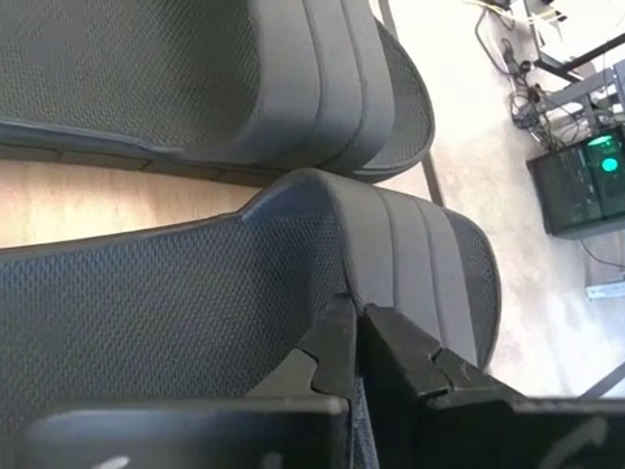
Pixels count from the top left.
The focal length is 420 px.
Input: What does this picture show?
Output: A close view of two dark grey slip-on slides lying side by side, with black gripper fingers at the bottom edge and cables and a dark box with glowing lights in the background.
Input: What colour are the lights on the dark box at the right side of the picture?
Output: The lights are green.
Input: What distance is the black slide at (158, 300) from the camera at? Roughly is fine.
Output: ~11 centimetres
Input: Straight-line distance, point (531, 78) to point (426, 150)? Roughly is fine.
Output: ~281 centimetres
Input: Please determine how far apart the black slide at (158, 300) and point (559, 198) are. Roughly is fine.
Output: ~250 centimetres
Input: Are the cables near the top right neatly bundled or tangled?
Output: Tangled.
